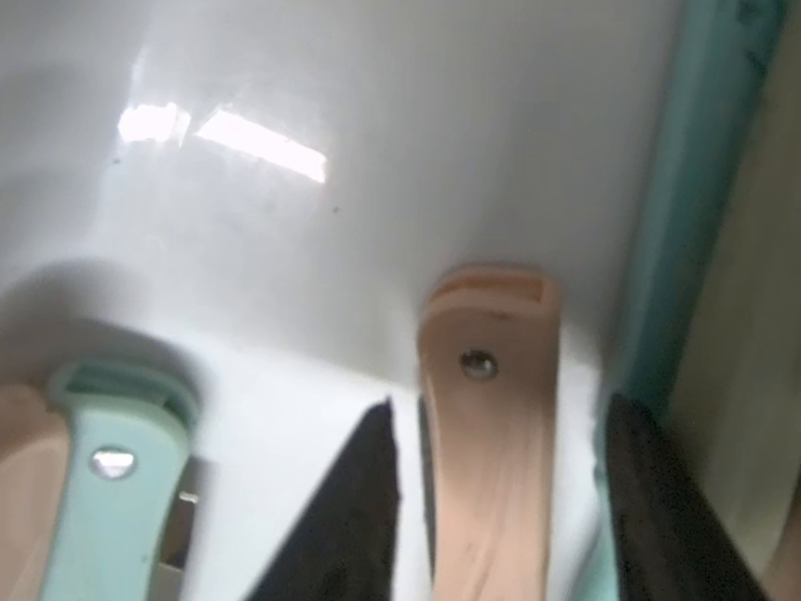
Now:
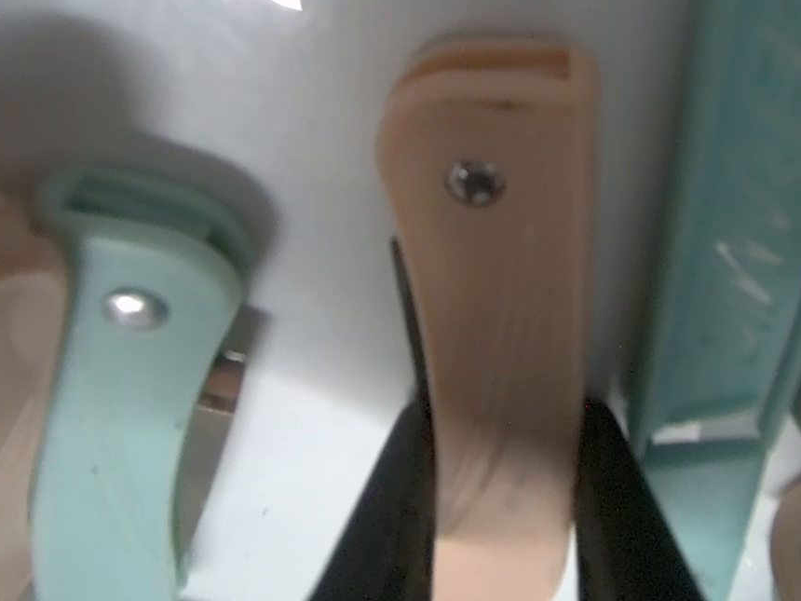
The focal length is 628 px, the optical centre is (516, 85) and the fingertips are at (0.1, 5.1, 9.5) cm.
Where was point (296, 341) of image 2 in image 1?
[234, 484]
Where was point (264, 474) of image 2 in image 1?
out of view
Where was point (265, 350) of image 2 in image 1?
[211, 492]
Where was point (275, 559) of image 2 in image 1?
out of view
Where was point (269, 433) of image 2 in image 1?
[217, 567]
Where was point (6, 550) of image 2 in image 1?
out of view
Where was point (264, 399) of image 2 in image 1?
[211, 535]
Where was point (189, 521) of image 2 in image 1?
out of view
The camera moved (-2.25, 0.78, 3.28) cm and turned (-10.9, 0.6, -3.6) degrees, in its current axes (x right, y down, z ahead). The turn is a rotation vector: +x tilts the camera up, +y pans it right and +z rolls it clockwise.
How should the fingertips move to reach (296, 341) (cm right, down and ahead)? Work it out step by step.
Match in image 1: (234, 484)
Lens distortion: small
Without the rotation = (234, 484) rotated by (10.9, -0.6, 3.6) degrees = (233, 318)
Parallax in x = 233 − 296 = -63 px
Pixels from centre = 233 − 516 = -283 px
Depth = (focal length × move right − pixels from centre × move ahead) / parallax = (628 × (-2.25) − (-283) × 3.28) / (-63) = (-1413 − (-928.24)) / (-63) = -484.76 / (-63) = 7.7 cm
Right of the camera ≈ -2.7 cm
Down from the camera ≈ 2.9 cm
From the fingertips = (right, down, depth) − fingertips = (-2.7, 2.9, 7.7) − (0.1, 5.1, 9.5) = (-2.8, -2.2, -1.8) cm
Between the fingers? no
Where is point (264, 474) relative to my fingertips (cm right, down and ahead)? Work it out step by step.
Match in image 1: out of view, so can't triangulate
Depth ≈ 9.2 cm
Right of the camera ≈ -3.7 cm
Down from the camera ≈ 5.3 cm
From the fingertips = (right, down, depth) − fingertips = (-3.7, 5.3, 9.2) − (0.1, 5.1, 9.5) = (-3.8, 0.2, -0.3) cm
Between the fingers? maybe
